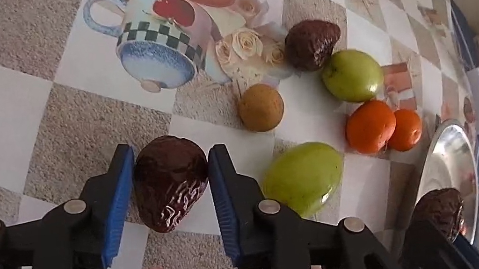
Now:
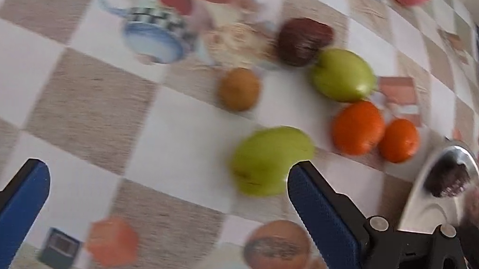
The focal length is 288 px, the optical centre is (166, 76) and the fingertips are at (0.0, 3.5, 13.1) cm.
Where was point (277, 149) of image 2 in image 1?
[315, 173]
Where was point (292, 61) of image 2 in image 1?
[304, 67]
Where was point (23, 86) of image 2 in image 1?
[10, 140]
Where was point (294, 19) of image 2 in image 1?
[305, 21]
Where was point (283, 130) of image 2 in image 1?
[313, 147]
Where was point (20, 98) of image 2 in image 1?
[11, 156]
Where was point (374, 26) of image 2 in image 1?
[369, 15]
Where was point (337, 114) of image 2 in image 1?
[349, 115]
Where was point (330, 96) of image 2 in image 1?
[342, 98]
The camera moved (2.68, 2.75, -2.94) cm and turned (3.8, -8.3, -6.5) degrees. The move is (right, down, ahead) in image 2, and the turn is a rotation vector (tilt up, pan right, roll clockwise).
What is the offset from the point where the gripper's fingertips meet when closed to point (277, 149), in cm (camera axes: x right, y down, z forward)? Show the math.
Same point in image 1: (315, 173)
Lens distortion: too large to triangulate
Depth by eye ≈ 14.1 cm
Right of the camera ≈ 5.9 cm
Down from the camera ≈ 3.8 cm
From the fingertips = (right, down, depth) − fingertips = (5.9, 3.8, 14.1) − (0.0, 3.5, 13.1) = (5.9, 0.3, 1.0) cm
Between the fingers? no
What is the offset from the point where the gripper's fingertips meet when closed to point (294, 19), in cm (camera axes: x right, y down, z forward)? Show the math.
Same point in image 1: (305, 21)
Lens distortion: large, but it has little effect on this depth
Corrected for the turn = (305, 21) rotated by (-3.8, 8.3, 6.5) degrees = (364, 56)
Shift in x = 364 − 294 = 70 px
Pixels from centre = 364 − 166 = 198 px
Depth = (focal length × move right − pixels from centre × move ahead) ÷ shift = (288 × 2.68 − 198 × (-2.94)) ÷ 70 = (771.84 − (-582.12)) ÷ 70 = 1353.96 ÷ 70 = 19.3 cm
Right of the camera ≈ 9.4 cm
Down from the camera ≈ -4.2 cm
From the fingertips = (right, down, depth) − fingertips = (9.4, -4.2, 19.3) − (0.0, 3.5, 13.1) = (9.4, -7.7, 6.2) cm
Between the fingers? no
